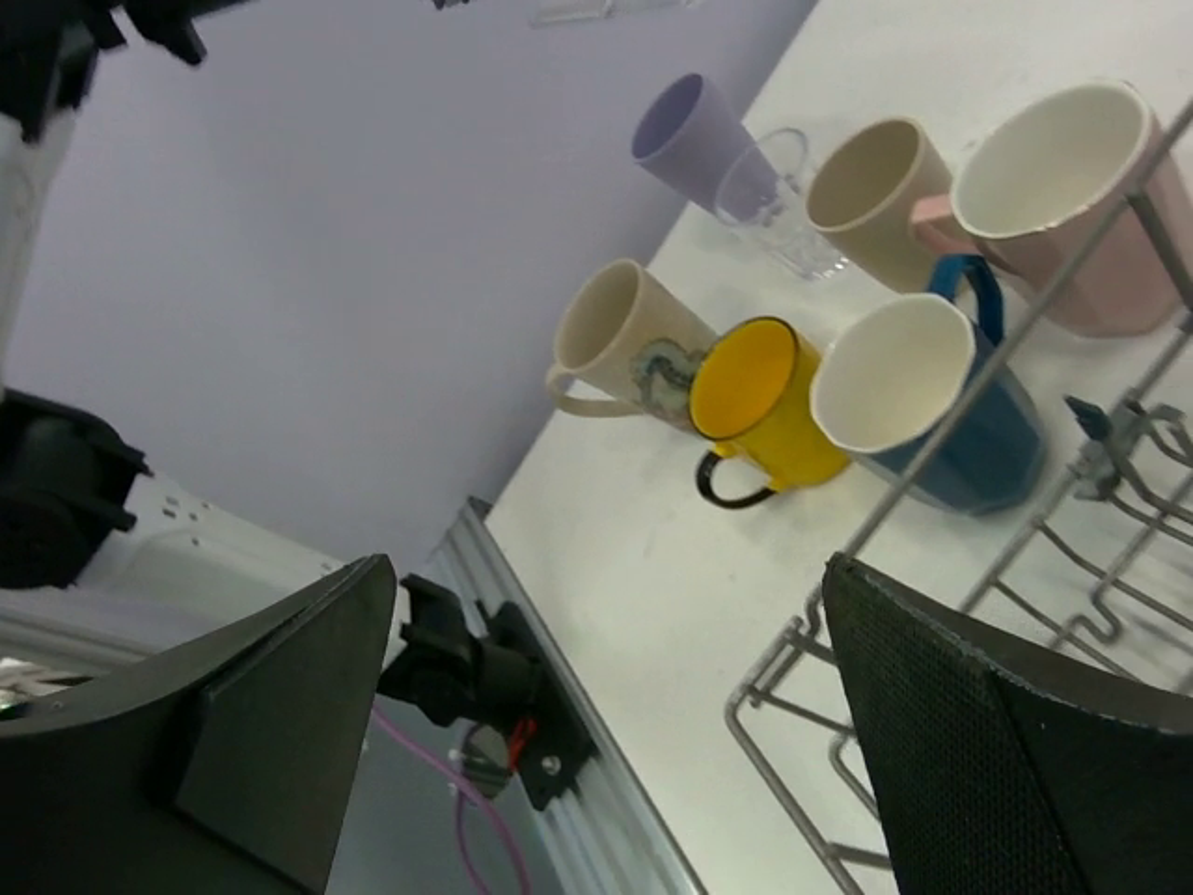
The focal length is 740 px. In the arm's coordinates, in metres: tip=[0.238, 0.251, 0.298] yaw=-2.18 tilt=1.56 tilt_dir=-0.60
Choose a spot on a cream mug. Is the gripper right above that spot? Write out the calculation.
Cream mug: pixel (627, 336)
Going straight down, the gripper lands at: (1109, 796)
Gap right in the picture ~ -0.142 m
Gap up in the picture ~ 0.292 m
Picture right, in the arm's axes = (cos(yaw), sin(yaw)) = (cos(-2.18), sin(-2.18)) = (-0.572, -0.820)
Picture up, in the arm's axes = (-sin(yaw), cos(yaw)) = (0.820, -0.572)
Move = gap right * picture right + gap up * picture up = -0.142 * (-0.572, -0.820) + 0.292 * (0.820, -0.572) = (0.321, -0.051) m
Goal = tip + move = (0.238, 0.251) + (0.321, -0.051) = (0.559, 0.200) m
Length of the move = sqrt(0.321**2 + (-0.051)**2) = 0.325 m
Lined up (within 0.02 m)? 0.325 >= 0.02, so no
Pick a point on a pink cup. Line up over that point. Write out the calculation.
Pink cup: pixel (1050, 172)
Going straight down, the gripper lands at: (1109, 796)
Gap right in the picture ~ 0.103 m (as if seen from straight overhead; perspective puts the point's pixel left of the landing spot)
Gap up in the picture ~ 0.252 m
Picture right, in the arm's axes = (cos(yaw), sin(yaw)) = (cos(-2.18), sin(-2.18)) = (-0.572, -0.820)
Picture up, in the arm's axes = (-sin(yaw), cos(yaw)) = (0.820, -0.572)
Move = gap right * picture right + gap up * picture up = 0.103 * (-0.572, -0.820) + 0.252 * (0.820, -0.572) = (0.148, -0.229) m
Goal = tip + move = (0.238, 0.251) + (0.148, -0.229) = (0.386, 0.022) m
Length of the move = sqrt(0.148**2 + (-0.229)**2) = 0.273 m
Lined up before the move (within 0.02 m)? 0.273 >= 0.02, so no
